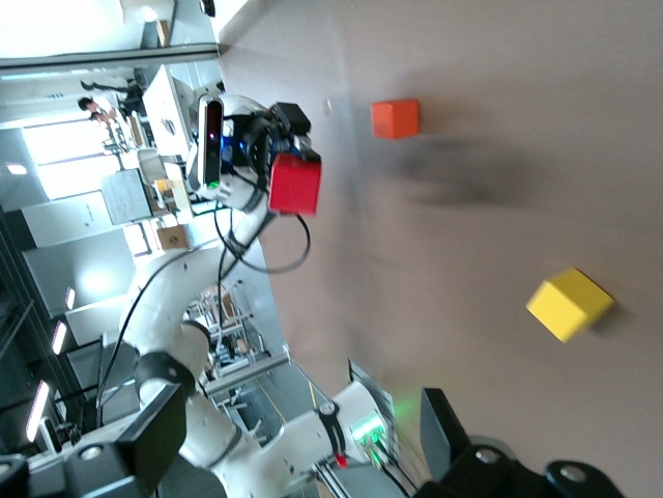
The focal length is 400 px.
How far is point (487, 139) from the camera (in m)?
0.485
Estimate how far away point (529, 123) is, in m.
0.431
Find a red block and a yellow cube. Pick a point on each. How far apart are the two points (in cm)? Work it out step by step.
Red block: at (295, 178), depth: about 47.7 cm
Yellow cube: at (567, 303), depth: about 39.9 cm
Difference in the image plane: about 31.2 cm
Depth difference = 47.7 - 39.9 = 7.8 cm
Distance = sqrt(difference in the image plane^2 + depth difference^2) = sqrt(31.2^2 + 7.8^2) = 32.2 cm
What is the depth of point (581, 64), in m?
0.370
